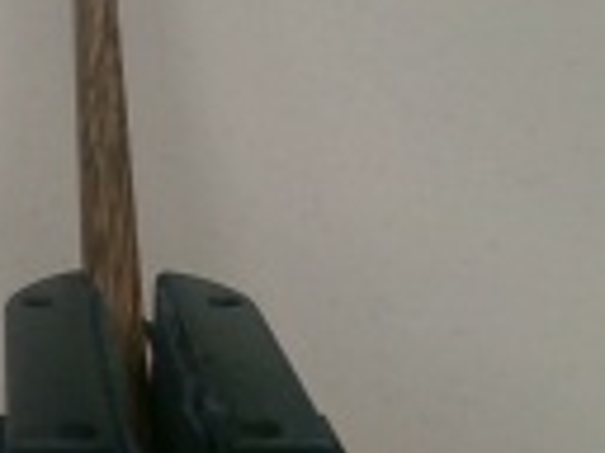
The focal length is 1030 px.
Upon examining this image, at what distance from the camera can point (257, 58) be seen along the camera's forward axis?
175 millimetres

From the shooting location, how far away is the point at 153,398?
94 mm

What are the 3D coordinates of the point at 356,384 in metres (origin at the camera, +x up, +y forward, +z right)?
(-0.021, 0.141, 0.007)

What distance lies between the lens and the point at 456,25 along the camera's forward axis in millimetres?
185

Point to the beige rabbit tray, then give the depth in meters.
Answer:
[545,134], 0.173 meters

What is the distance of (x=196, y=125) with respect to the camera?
0.165 meters

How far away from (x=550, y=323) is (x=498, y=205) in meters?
0.020

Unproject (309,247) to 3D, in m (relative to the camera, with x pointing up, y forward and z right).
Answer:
(-0.003, 0.153, 0.000)

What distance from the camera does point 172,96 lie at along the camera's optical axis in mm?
168

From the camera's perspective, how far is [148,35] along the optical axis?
0.575 ft

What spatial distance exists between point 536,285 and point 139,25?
76 mm

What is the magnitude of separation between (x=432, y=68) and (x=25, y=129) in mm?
66

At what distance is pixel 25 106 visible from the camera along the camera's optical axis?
163mm

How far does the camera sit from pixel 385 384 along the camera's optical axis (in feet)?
0.466

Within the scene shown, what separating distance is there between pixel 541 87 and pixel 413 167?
2.7 centimetres

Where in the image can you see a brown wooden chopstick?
(92,16)
